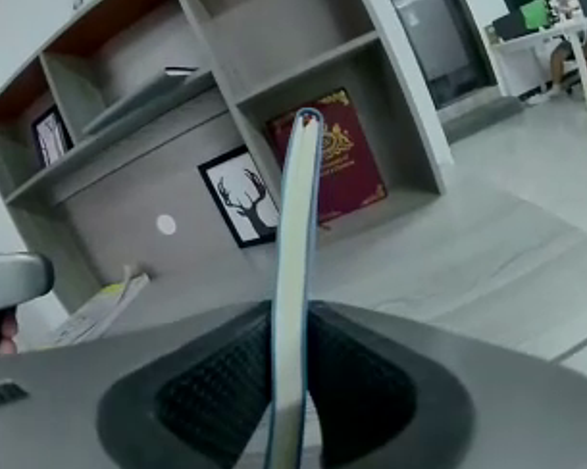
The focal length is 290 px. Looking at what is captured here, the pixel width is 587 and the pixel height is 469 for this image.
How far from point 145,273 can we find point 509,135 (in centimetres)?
292.1

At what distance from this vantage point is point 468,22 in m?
2.365

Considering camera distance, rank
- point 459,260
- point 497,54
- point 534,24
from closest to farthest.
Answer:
1. point 459,260
2. point 534,24
3. point 497,54

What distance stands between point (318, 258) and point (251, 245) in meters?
0.215

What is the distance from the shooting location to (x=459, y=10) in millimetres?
2336

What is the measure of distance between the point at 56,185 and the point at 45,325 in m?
0.607

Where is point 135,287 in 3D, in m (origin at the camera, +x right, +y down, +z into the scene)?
(-0.374, 0.138, 0.663)

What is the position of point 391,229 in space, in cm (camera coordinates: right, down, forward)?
(14.9, -0.4, 43.4)

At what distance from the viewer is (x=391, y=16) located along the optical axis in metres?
0.427

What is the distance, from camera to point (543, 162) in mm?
1575

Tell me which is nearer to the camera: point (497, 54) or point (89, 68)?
point (89, 68)

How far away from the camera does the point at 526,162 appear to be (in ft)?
5.559

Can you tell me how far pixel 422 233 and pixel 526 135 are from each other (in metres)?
2.543

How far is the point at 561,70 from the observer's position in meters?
1.987

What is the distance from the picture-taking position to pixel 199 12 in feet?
1.262

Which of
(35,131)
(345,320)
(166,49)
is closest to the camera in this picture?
(345,320)

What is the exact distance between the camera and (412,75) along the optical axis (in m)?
0.473

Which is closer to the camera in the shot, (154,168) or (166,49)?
(166,49)

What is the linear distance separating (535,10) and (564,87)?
106.2 centimetres

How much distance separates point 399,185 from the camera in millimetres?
552

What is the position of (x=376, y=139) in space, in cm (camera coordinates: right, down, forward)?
(16.0, -17.9, 52.2)

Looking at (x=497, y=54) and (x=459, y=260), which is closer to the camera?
(x=459, y=260)

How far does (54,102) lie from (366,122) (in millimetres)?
740
